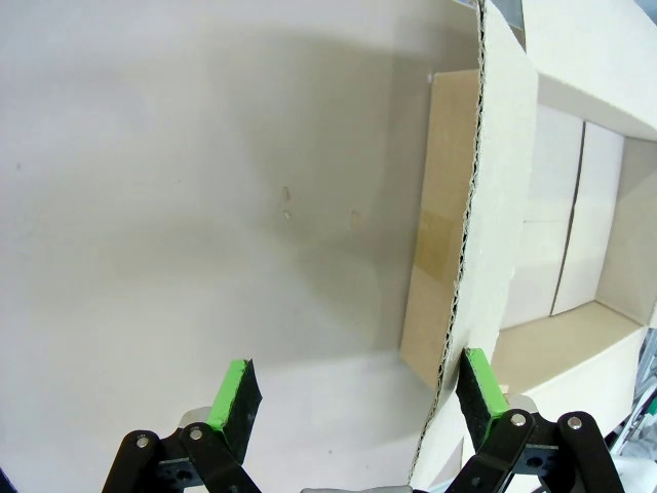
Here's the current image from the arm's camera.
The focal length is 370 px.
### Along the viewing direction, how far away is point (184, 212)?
approximately 9.1 in

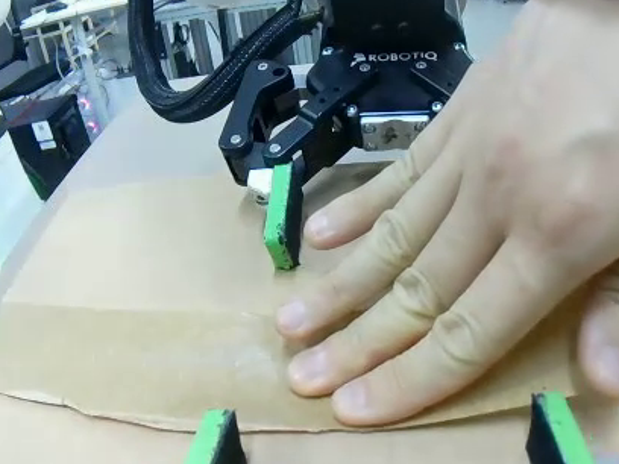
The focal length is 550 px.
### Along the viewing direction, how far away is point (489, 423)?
approximately 5.9 in

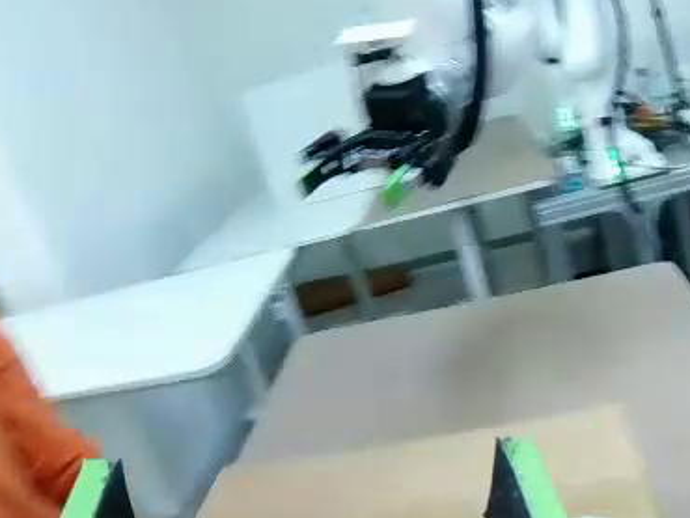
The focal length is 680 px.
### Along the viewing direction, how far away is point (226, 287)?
approximately 54.0 in

